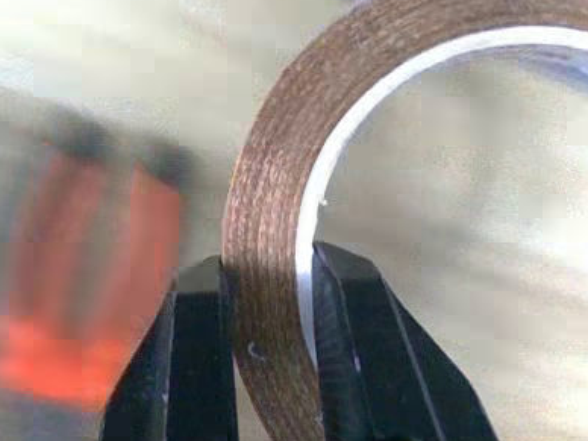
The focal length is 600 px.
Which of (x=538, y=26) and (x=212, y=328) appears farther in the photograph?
(x=538, y=26)

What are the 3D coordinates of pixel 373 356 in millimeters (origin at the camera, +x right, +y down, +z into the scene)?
(9, 16, 72)

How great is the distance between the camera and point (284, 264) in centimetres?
9.9

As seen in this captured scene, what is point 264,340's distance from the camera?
0.098m

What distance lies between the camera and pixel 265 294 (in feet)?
0.324

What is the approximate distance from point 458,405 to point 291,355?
3.6cm

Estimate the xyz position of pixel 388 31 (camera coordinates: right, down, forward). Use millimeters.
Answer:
(16, -33, 105)

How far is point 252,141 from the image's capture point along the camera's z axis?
101 mm

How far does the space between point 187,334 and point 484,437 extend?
3.5 cm

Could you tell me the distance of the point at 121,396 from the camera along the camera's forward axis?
0.218 ft

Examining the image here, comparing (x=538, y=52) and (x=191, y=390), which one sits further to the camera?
(x=538, y=52)

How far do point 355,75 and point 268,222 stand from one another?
0.097 feet

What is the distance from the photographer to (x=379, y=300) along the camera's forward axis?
0.084m

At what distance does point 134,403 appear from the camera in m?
0.065

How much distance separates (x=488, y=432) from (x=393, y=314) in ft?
0.063

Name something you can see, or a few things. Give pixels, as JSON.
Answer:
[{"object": "yellow tape", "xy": [472, 234]}]

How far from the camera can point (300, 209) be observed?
100 millimetres
